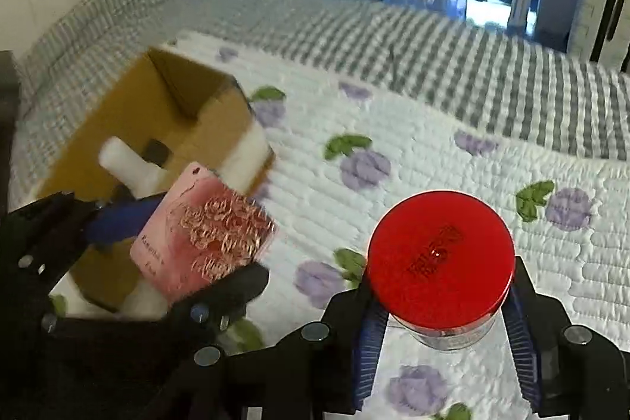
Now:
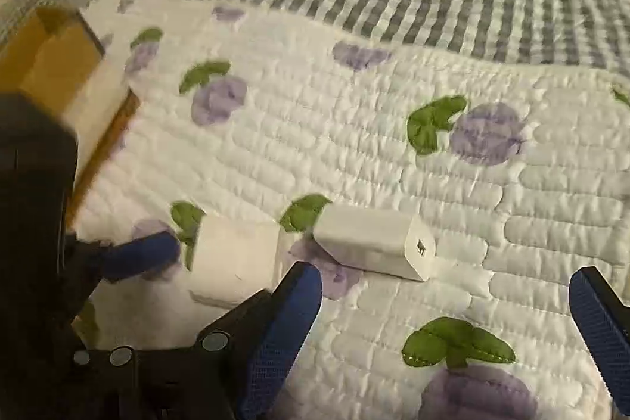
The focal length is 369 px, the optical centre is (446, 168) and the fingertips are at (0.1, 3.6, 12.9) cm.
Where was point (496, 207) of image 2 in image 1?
[577, 257]
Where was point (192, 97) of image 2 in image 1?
[339, 165]
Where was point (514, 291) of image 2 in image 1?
[588, 308]
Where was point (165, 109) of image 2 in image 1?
[313, 171]
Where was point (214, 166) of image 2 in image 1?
[369, 222]
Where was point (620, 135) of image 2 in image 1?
out of view
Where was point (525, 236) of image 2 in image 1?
[595, 275]
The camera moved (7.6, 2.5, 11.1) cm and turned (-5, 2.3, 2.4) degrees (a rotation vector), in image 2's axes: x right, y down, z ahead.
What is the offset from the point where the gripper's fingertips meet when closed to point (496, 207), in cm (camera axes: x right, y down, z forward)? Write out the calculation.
Same point in image 1: (577, 257)
Lens distortion: too large to triangulate
Estimated depth ≈ 19.4 cm
Right of the camera = (x − centre x) × depth ÷ focal length = (496 − 446) × 19.4 ÷ 369 = 2.6 cm
Down from the camera = (y − centre y) × depth ÷ focal length = (207 − 168) × 19.4 ÷ 369 = 2.1 cm
From the fingertips = (right, down, depth) − fingertips = (2.6, 2.1, 19.4) − (0.1, 3.6, 12.9) = (2.5, -1.5, 6.5) cm
Between the fingers? no
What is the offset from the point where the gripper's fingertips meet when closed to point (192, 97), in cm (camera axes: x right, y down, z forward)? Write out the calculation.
Same point in image 1: (339, 165)
Lens distortion: too large to triangulate
Estimated depth ≈ 22.9 cm
Right of the camera ≈ -19.4 cm
Down from the camera ≈ -5.5 cm
From the fingertips = (right, down, depth) − fingertips = (-19.4, -5.5, 22.9) − (0.1, 3.6, 12.9) = (-19.5, -9.1, 10.0) cm
Between the fingers? no
